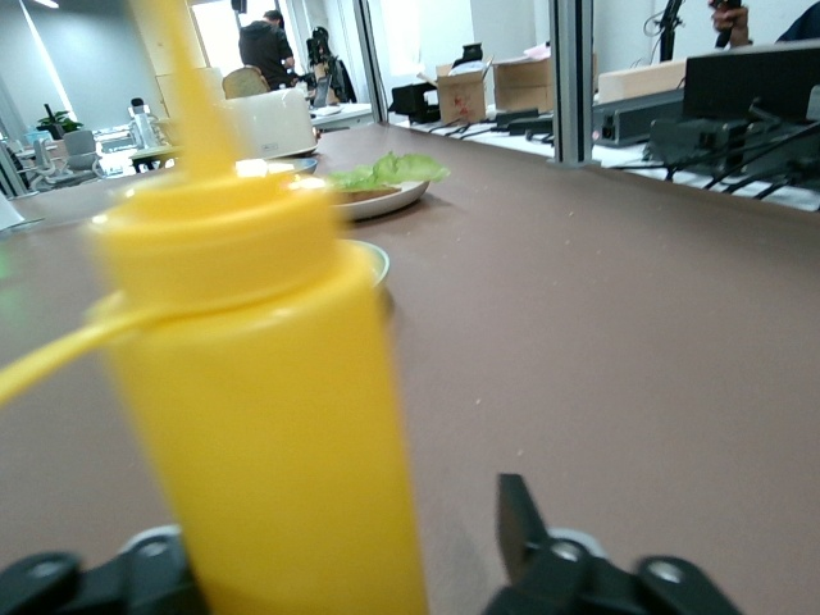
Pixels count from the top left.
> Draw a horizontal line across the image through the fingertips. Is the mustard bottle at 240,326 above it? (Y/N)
Y
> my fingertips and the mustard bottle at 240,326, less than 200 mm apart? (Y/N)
Y
